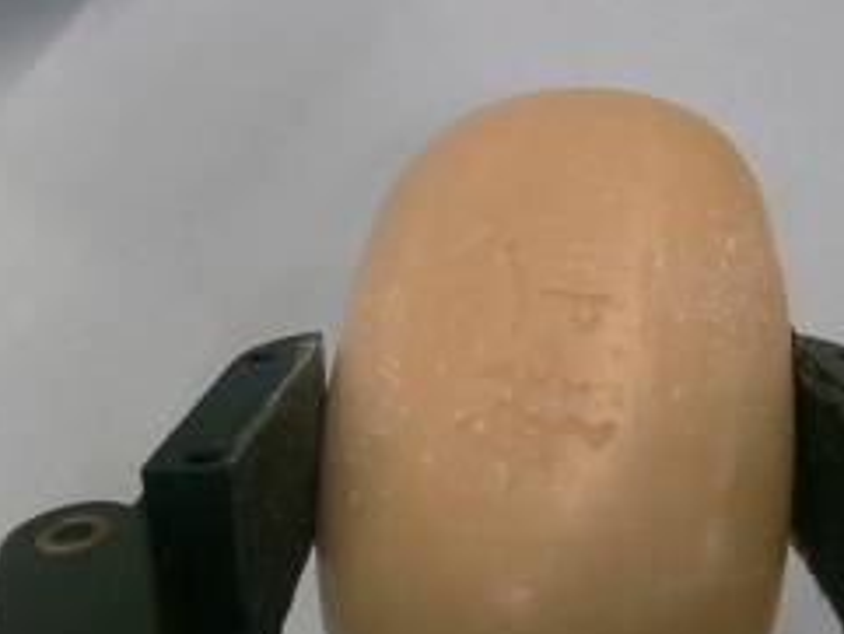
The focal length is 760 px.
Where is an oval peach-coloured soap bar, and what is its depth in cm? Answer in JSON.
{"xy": [555, 443], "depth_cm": 8.1}
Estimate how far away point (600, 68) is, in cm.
17.5
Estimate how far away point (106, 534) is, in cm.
7.2
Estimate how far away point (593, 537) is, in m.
0.078
